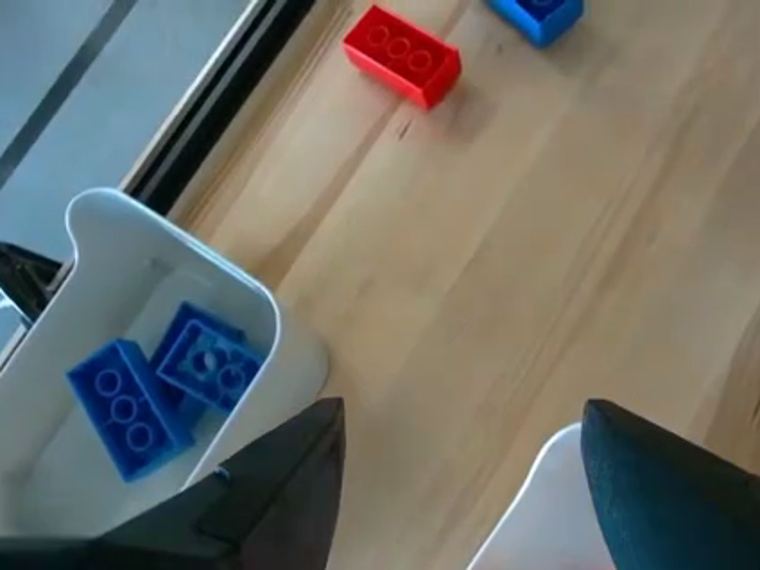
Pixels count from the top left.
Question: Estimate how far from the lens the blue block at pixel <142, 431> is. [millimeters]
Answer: 292 millimeters

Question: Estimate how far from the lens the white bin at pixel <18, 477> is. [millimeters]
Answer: 333 millimeters

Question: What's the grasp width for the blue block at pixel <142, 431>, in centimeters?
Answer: 3.8 centimeters

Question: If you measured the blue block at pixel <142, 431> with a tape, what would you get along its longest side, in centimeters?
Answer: 6.7 centimeters

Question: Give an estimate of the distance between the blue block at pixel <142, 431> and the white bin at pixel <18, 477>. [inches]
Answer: 4.2 inches

